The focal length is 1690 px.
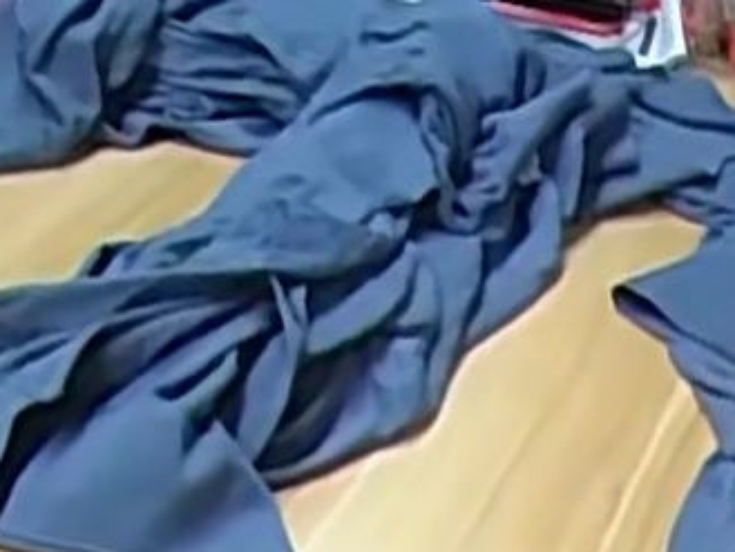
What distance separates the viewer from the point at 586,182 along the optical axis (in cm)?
116.5

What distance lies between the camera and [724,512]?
845mm

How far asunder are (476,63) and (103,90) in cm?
25.9

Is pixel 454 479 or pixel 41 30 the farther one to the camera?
pixel 41 30

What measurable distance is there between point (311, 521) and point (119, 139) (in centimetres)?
44.0

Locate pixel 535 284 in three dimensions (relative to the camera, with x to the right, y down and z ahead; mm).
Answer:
(106, 6, 1073)

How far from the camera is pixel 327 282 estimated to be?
92.3 cm

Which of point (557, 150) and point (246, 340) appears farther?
point (557, 150)

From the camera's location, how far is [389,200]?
1028 mm

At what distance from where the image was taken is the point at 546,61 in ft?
3.875

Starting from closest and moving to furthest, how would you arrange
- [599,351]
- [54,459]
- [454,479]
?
[54,459] < [454,479] < [599,351]

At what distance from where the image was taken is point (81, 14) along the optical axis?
1.152 meters

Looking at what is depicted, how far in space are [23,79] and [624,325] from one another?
1.441ft

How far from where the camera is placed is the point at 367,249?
3.170ft

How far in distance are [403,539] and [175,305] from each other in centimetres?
16.5

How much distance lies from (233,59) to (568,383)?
14.94 inches

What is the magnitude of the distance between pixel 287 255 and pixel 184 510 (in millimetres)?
163

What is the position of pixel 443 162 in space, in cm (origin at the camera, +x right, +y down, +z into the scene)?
(4.9, -7.3, 107.9)

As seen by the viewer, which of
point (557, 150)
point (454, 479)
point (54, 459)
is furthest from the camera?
point (557, 150)

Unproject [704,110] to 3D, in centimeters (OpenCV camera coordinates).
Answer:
(25.6, -12.5, 128.1)

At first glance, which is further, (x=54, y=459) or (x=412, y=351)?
(x=412, y=351)

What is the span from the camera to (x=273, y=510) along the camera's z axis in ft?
2.733

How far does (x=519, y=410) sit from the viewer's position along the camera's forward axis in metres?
0.947
